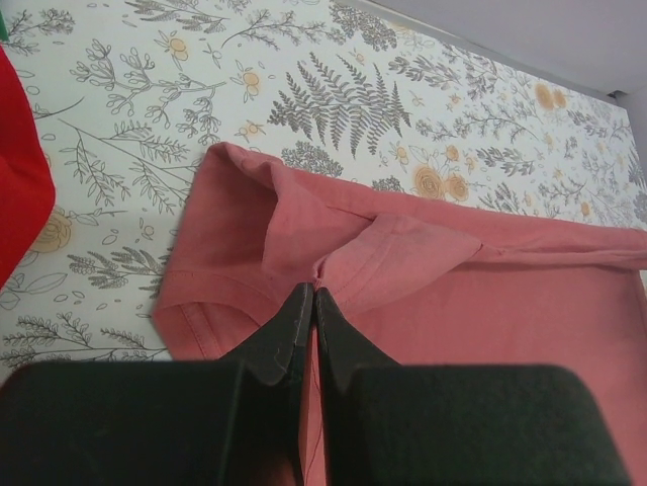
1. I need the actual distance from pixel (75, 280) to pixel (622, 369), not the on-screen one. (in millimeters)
584 millimeters
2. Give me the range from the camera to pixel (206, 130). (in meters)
0.286 meters
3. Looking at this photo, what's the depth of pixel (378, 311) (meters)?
0.320 meters
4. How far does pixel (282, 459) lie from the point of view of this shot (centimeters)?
6.2 centimeters
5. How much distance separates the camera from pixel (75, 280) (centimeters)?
22.6 centimeters
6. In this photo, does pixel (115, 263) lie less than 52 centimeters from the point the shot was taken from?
Yes
